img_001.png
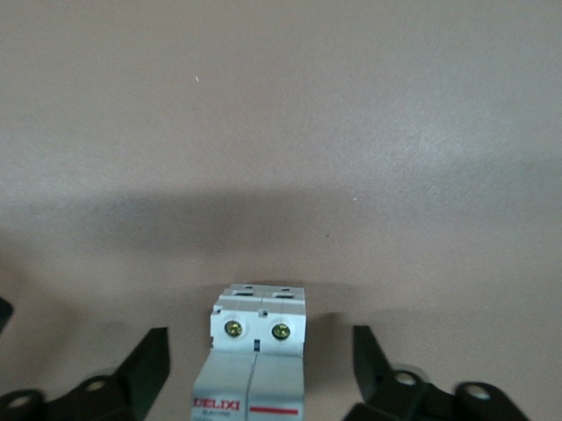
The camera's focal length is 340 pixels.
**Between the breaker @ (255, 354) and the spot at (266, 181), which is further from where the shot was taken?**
The spot at (266, 181) is deeper.

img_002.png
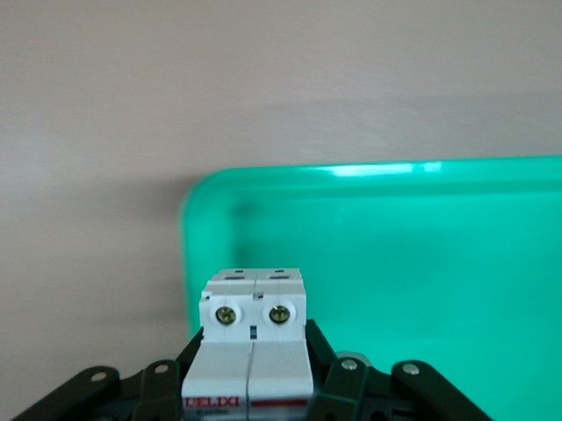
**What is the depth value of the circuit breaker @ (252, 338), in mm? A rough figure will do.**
That's 120 millimetres.

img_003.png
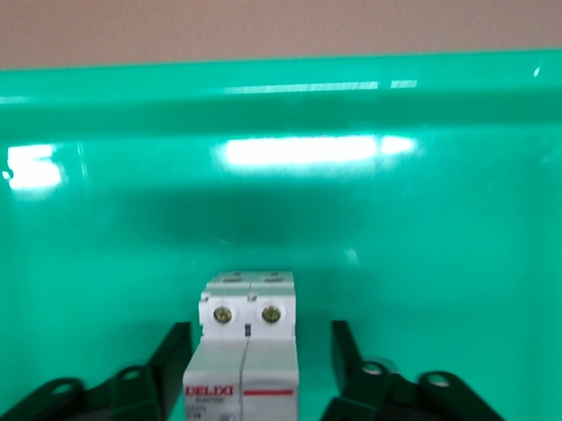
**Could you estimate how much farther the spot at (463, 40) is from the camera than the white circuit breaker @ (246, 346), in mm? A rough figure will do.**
Something like 32 millimetres.

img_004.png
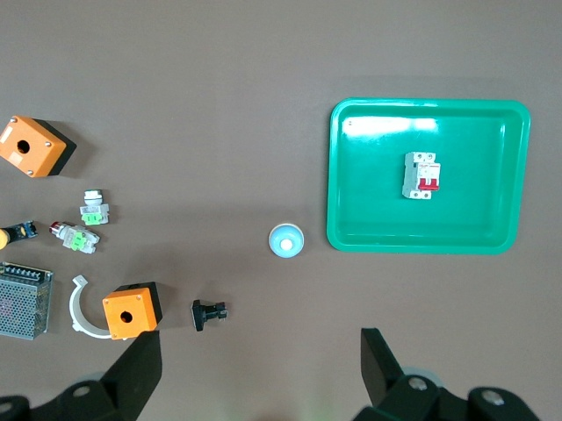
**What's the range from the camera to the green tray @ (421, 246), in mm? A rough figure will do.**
The camera is 601 millimetres from the green tray @ (421, 246).

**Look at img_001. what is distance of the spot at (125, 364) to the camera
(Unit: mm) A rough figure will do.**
Roughly 119 millimetres from the viewpoint.

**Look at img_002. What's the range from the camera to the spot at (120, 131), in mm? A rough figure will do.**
The depth is 236 millimetres.

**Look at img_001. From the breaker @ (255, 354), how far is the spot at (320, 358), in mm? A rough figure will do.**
Looks like 52 millimetres.

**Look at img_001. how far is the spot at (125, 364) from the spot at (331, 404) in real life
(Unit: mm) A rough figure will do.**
The distance is about 105 millimetres.

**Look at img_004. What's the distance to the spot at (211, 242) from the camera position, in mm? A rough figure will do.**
The spot at (211, 242) sits about 634 millimetres away.

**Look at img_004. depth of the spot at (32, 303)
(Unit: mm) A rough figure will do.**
It's roughly 625 millimetres from the lens.

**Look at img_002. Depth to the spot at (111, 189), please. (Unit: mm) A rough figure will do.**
It's about 242 millimetres away.

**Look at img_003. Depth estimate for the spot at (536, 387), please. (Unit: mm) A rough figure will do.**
Around 171 millimetres.

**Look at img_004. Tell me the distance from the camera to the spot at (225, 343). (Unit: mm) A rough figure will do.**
Somewhere near 666 millimetres.

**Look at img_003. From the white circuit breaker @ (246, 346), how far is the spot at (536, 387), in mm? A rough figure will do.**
approx 156 millimetres

